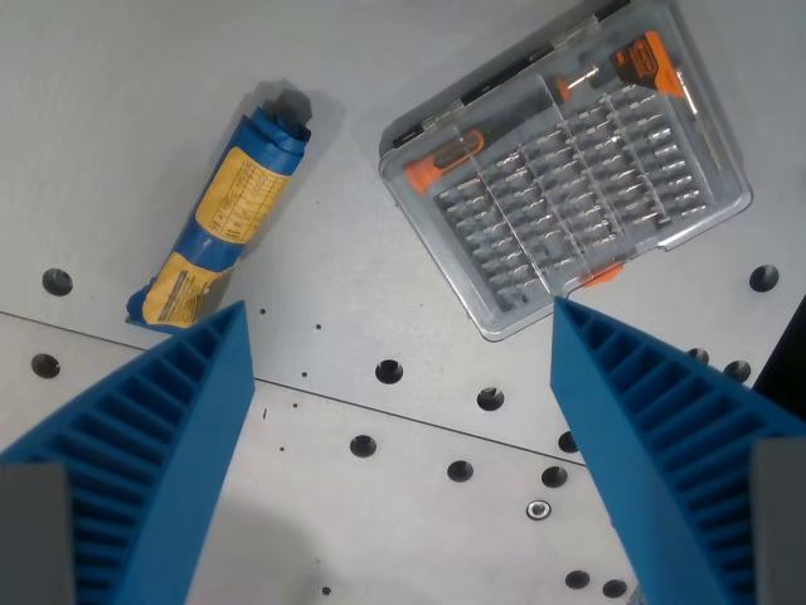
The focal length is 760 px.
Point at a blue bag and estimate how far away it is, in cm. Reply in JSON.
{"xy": [229, 211], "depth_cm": 41.6}
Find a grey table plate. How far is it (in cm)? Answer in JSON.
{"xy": [378, 290], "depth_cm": 47.5}
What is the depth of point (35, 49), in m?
0.409
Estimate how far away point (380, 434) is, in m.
0.525
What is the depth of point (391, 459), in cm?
53.4
